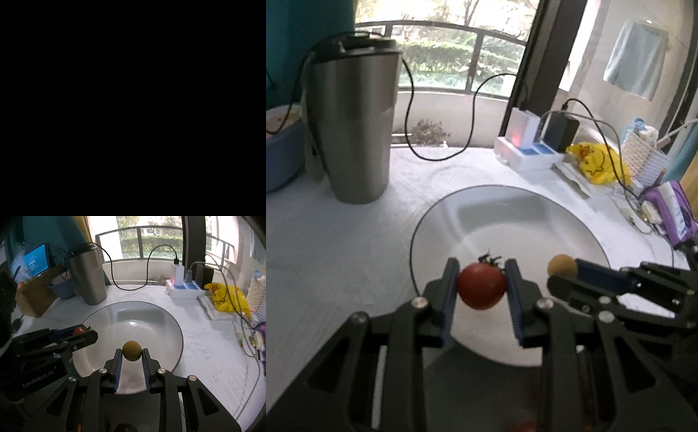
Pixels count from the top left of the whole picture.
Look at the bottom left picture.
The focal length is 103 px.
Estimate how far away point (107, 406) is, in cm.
10.5
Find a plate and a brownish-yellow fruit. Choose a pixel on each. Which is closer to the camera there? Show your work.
Plate: pixel (172, 322), depth ≈ 16.1 cm
Brownish-yellow fruit: pixel (131, 351), depth ≈ 11.4 cm
Depths: 11.4 < 16.1
Closer: brownish-yellow fruit
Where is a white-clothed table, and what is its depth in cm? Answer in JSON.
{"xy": [207, 349], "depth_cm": 14.2}
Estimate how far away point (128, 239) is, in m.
1.269
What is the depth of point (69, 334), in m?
0.131
